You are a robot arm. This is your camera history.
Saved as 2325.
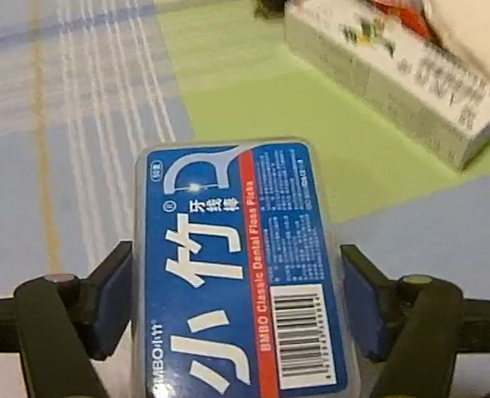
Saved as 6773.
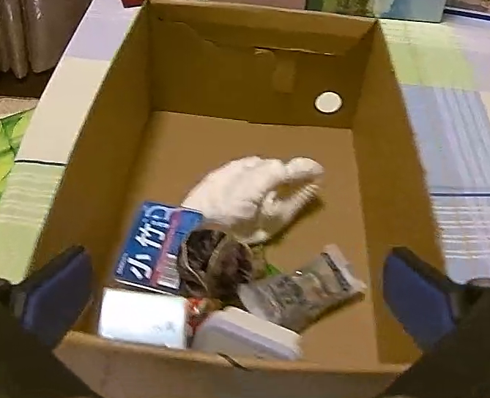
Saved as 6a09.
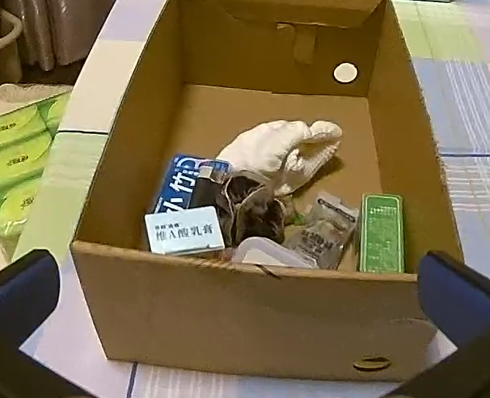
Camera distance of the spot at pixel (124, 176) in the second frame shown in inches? 17.9in.
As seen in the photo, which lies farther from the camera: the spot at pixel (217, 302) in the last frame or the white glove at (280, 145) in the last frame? The white glove at (280, 145) in the last frame.
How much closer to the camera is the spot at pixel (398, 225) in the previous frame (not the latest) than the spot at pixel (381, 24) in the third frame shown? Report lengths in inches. 5.7in.
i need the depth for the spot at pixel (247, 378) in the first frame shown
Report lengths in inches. 4.7in.
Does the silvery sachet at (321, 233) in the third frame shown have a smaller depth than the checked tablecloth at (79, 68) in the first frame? Nope.
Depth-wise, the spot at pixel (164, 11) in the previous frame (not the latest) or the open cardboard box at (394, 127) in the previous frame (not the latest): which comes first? The open cardboard box at (394, 127) in the previous frame (not the latest).
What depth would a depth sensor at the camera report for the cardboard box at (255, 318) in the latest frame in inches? 12.1in.
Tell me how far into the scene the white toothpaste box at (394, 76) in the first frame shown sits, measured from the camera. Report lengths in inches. 10.1in.
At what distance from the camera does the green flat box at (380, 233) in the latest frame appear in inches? 14.9in.
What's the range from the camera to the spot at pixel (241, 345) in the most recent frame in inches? 13.1in.
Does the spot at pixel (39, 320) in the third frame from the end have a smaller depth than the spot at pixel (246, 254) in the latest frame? Yep.
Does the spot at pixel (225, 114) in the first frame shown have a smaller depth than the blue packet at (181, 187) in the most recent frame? Yep.
